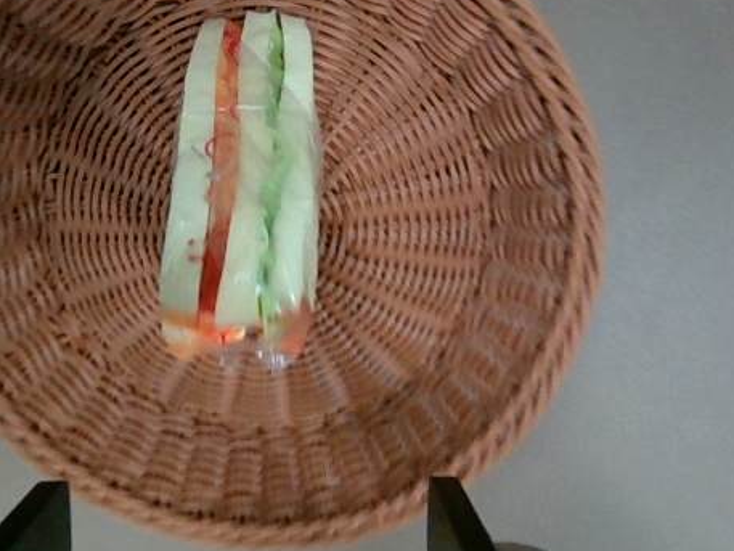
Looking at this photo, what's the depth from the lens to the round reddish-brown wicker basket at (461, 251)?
30.3 cm
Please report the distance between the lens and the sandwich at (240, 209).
23.9 cm
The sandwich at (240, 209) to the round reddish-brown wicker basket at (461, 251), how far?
11.5 cm
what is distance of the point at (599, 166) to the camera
26.3 cm
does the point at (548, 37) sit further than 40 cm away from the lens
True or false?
False
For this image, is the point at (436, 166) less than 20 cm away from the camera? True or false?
False
